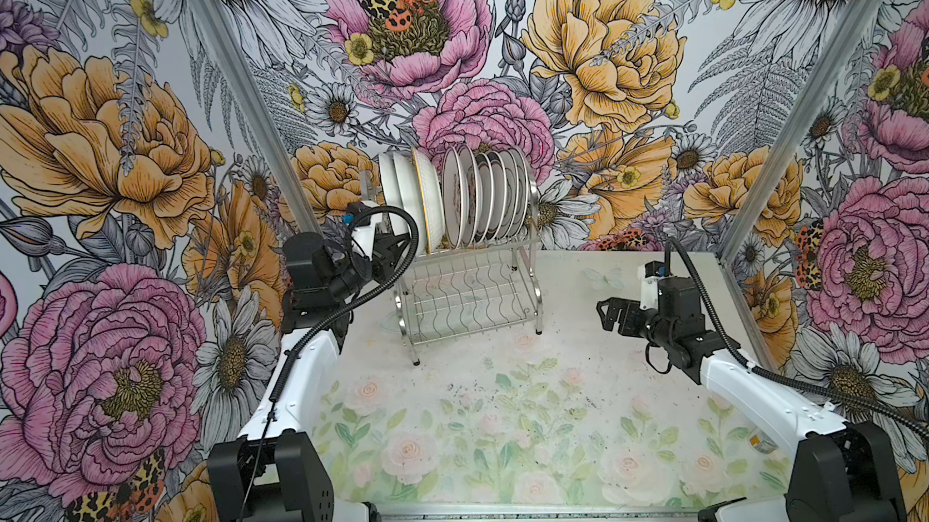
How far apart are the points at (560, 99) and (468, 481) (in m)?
0.831
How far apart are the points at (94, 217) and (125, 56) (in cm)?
25.2
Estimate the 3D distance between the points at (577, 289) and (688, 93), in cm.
53.3
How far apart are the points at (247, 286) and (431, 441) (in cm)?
52.1
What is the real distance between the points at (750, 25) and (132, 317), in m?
1.190
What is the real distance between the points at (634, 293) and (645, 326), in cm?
37.4
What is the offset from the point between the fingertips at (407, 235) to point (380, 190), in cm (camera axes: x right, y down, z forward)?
-3.0, -6.7, -6.2
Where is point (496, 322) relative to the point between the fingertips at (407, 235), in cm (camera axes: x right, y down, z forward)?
15.6, 17.7, 25.3
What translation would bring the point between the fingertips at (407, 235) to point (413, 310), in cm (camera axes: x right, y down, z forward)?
-5.9, 14.9, 30.9
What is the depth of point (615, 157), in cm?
103.8
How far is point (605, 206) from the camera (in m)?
1.154
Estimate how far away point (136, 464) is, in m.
0.645
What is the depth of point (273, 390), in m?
0.489
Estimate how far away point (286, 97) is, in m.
0.919
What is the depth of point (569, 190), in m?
1.114
